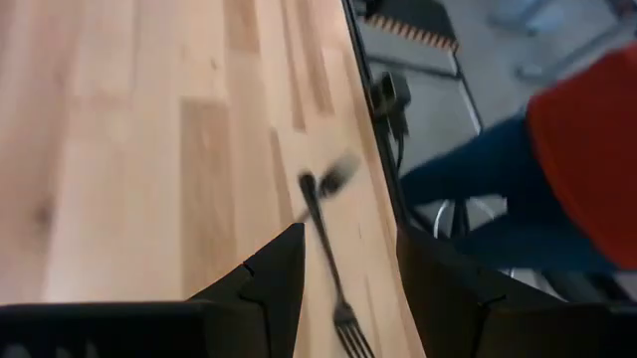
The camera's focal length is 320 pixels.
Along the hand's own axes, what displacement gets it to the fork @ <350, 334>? right by 17 mm, down by 183 mm and forward by 139 mm
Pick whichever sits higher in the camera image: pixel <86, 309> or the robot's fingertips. the robot's fingertips
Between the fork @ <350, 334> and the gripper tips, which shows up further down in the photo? the fork @ <350, 334>
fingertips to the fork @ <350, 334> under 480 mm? yes
